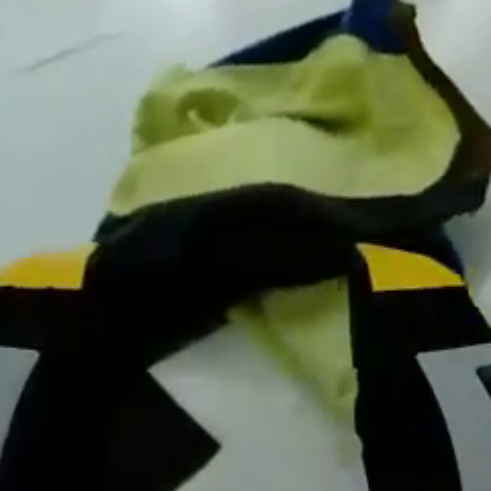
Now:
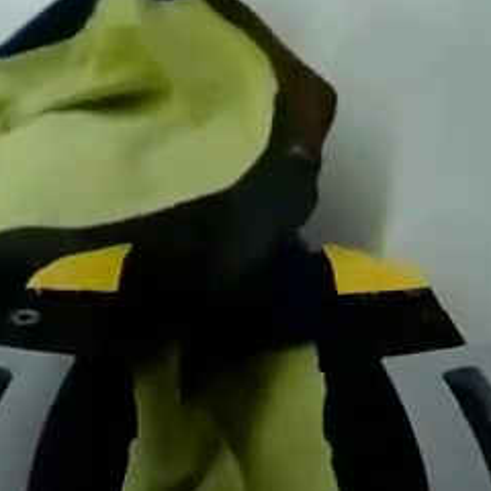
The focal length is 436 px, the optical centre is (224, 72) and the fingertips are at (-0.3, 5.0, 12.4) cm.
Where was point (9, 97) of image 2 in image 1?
[240, 97]
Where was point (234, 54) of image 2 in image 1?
[423, 108]
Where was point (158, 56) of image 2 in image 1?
[369, 95]
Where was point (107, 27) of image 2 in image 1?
[333, 63]
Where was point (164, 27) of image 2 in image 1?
[378, 74]
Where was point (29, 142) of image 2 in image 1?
[264, 133]
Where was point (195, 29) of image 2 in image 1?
[399, 82]
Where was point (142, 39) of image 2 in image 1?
[362, 79]
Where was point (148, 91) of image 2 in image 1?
[348, 120]
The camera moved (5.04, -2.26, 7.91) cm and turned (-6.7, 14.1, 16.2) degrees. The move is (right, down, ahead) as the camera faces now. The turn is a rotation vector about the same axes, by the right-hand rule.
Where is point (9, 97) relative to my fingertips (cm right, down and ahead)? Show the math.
In image 1: (240, 97)
Lens distortion: too large to triangulate
Depth by eye ~ 22.3 cm
Right of the camera ~ -12.1 cm
Down from the camera ~ 1.4 cm
From the fingertips = (right, down, depth) - fingertips = (-12.1, 1.4, 22.3) - (-0.3, 5.0, 12.4) = (-11.8, -3.6, 9.9) cm
Between the fingers? no
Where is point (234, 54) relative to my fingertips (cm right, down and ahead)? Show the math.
In image 1: (423, 108)
Lens distortion: too large to triangulate
Depth by eye ~ 18.6 cm
Right of the camera = (x - centre x) * depth / focal length = (234 - 224) * 18.6 / 436 = 0.4 cm
Down from the camera = (y - centre y) * depth / focal length = (54 - 72) * 18.6 / 436 = -0.8 cm
From the fingertips = (right, down, depth) - fingertips = (0.4, -0.8, 18.6) - (-0.3, 5.0, 12.4) = (0.7, -5.8, 6.2) cm
Between the fingers? no
